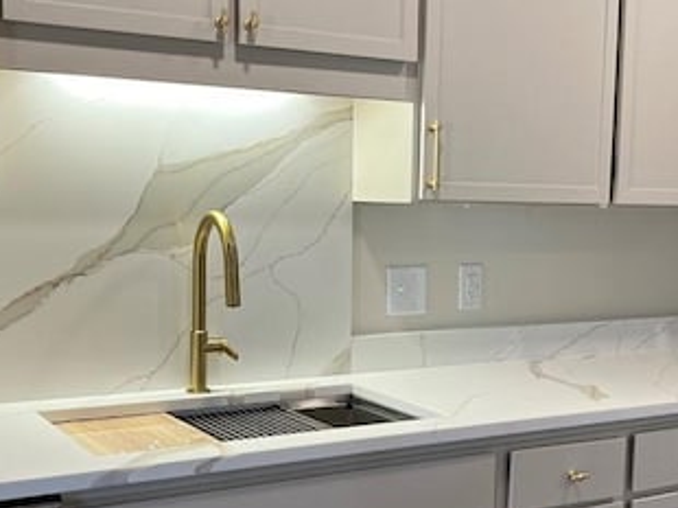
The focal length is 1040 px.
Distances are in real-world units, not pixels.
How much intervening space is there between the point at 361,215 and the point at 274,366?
452mm

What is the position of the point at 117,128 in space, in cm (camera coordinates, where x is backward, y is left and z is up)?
(-232, 48, 27)

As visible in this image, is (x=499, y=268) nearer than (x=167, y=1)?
No

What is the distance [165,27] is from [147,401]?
2.70 feet

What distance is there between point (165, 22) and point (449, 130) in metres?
0.71

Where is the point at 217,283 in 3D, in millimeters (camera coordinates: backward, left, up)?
(-2457, 283, -70)

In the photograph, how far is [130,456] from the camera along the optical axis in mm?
1804

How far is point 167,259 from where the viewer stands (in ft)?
7.86

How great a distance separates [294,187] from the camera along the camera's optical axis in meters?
2.54

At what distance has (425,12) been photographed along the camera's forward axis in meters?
2.35

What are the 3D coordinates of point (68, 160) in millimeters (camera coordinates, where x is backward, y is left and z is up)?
(-2278, 577, 198)

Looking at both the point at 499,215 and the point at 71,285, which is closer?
the point at 71,285

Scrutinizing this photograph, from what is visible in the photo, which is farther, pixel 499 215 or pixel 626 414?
pixel 499 215

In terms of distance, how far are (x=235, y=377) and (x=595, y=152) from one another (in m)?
1.07

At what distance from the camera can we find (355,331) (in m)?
2.69

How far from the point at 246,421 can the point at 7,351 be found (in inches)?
20.9

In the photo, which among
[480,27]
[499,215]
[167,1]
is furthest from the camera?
[499,215]

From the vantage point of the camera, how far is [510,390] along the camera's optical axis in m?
2.47

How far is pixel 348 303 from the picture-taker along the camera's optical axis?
264cm

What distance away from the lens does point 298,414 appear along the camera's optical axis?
2433 mm

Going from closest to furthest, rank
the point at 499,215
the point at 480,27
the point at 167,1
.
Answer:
the point at 167,1 → the point at 480,27 → the point at 499,215

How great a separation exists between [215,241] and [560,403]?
2.89 feet

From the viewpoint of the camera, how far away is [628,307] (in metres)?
3.18
